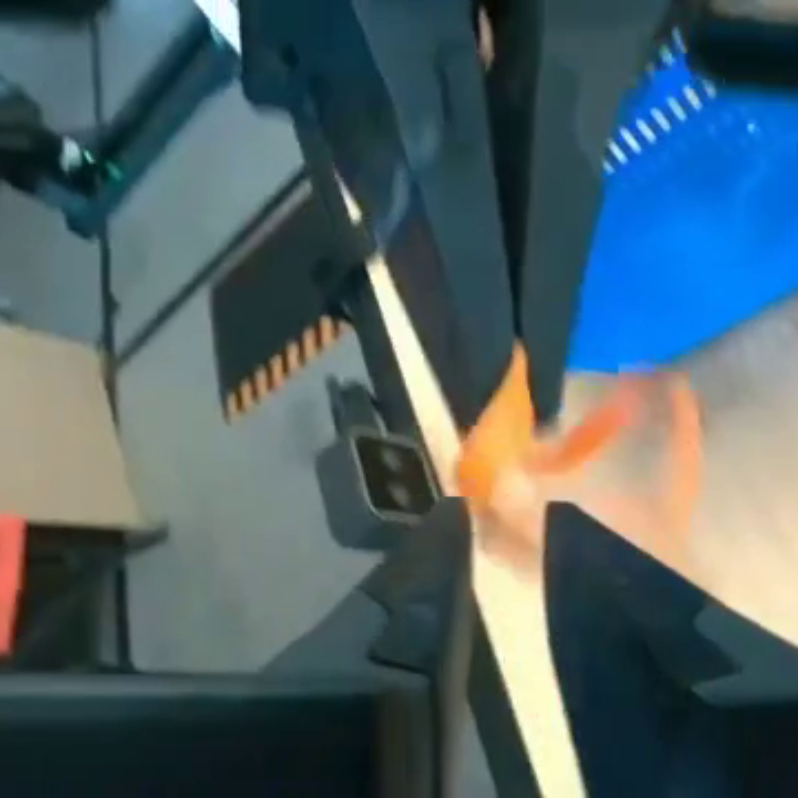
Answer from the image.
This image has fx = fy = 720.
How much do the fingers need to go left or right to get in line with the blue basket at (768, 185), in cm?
Right 11.2 centimetres

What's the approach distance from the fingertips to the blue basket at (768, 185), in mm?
186 millimetres

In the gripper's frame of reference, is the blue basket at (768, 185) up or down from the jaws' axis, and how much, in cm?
Up 3.8 centimetres

